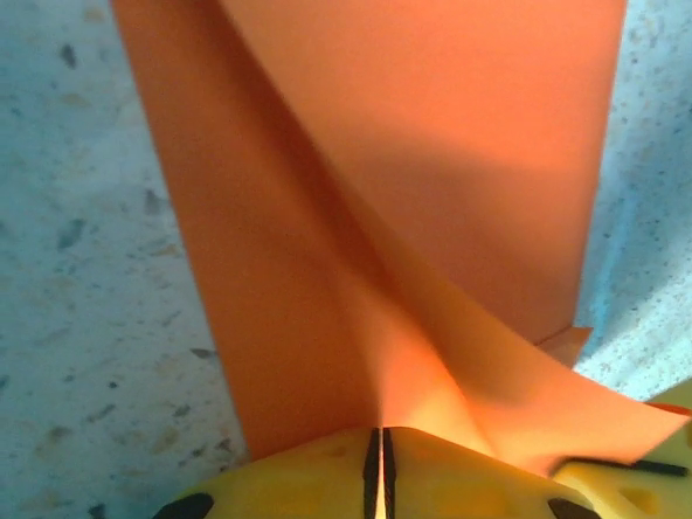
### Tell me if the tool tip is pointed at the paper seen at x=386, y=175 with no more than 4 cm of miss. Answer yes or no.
No

